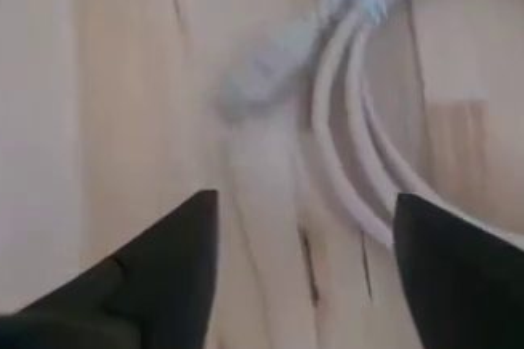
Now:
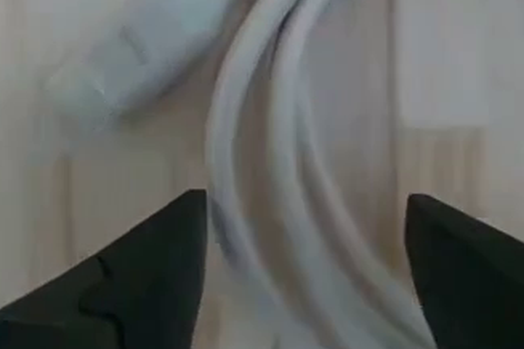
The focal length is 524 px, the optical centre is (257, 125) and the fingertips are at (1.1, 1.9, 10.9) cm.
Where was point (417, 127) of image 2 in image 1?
[440, 107]
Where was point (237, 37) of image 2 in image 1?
[322, 61]
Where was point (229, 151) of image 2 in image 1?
[326, 127]
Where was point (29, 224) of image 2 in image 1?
[209, 175]
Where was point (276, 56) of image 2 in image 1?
[346, 70]
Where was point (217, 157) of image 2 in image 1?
[319, 132]
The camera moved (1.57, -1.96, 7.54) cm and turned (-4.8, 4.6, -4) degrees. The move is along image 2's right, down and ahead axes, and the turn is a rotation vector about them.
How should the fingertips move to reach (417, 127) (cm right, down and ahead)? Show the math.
In image 1: (440, 107)
Lens distortion: small
Without the rotation = (440, 107) rotated by (4.8, -4.6, 4) degrees = (397, 75)
Disparity in y = 75 - 127 = -52 px
Pixels from centre = 75 - 125 = -50 px
Depth = (focal length * move down - pixels from centre * move ahead) / disparity = (524 * (-1.96) - (-50) * 7.54) / (-52) = (-1027.04 - (-377)) / (-52) = -650.04 / (-52) = 12.5 cm
Right of the camera = (x - centre x) * depth / focal length = (417 - 257) * 12.5 / 524 = 3.8 cm
Down from the camera = (y - centre y) * depth / focal length = (127 - 125) * 12.5 / 524 = 0.0 cm
From the fingertips = (right, down, depth) - fingertips = (3.8, 0.0, 12.5) - (1.1, 1.9, 10.9) = (2.7, -1.9, 1.6) cm
Is that point where the fingertips would close? no
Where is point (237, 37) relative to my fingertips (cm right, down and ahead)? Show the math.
In image 1: (322, 61)
Lens distortion: small
Without the rotation = (322, 61) rotated by (4.8, -4.6, 4) degrees = (286, 20)
Disparity in x = 286 - 237 = 49 px
Pixels from centre = 286 - 257 = 29 px
Depth = (focal length * move right - pixels from centre * move ahead) / disparity = (524 * 1.57 - 29 * 7.54) / 49 = (822.68 - 218.66) / 49 = 604.02 / 49 = 12.3 cm
Right of the camera = (x - centre x) * depth / focal length = (237 - 257) * 12.3 / 524 = -0.5 cm
Down from the camera = (y - centre y) * depth / focal length = (37 - 125) * 12.3 / 524 = -2.1 cm
From the fingertips = (right, down, depth) - fingertips = (-0.5, -2.1, 12.3) - (1.1, 1.9, 10.9) = (-1.6, -4.0, 1.4) cm
Is that point where the fingertips would close? no
